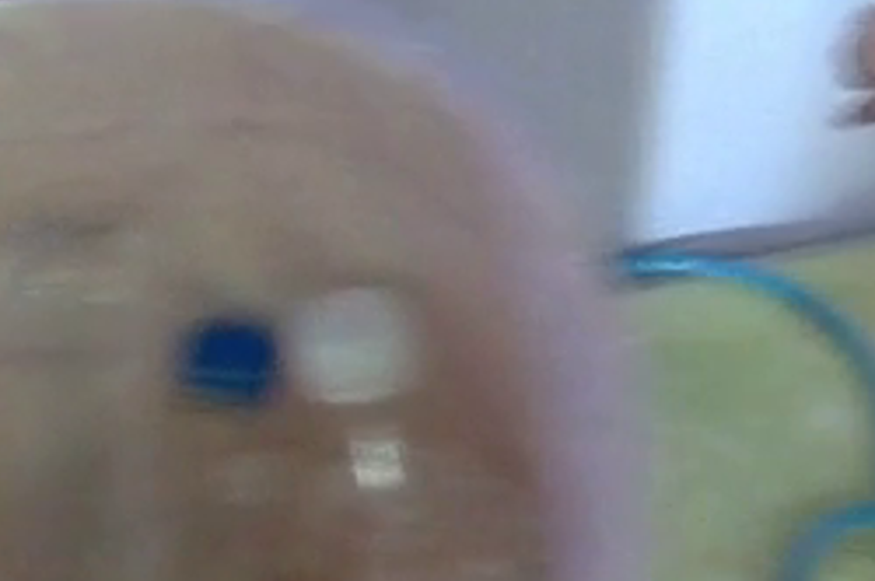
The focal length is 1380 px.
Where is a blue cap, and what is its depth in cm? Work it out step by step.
Location: (229, 355)
Opposite edges: (180, 362), (278, 362)
Span in pixels = 278 - 180 = 98 px
Actual span ≈ 2.9 cm
Depth = focal length × actual span / span in pixels = 1380 × 2.9 / 98 = 40.8 cm
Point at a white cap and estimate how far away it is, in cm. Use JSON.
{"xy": [351, 341], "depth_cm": 37.3}
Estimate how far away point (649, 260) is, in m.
0.649
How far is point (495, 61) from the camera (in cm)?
54.3
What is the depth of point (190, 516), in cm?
39.7
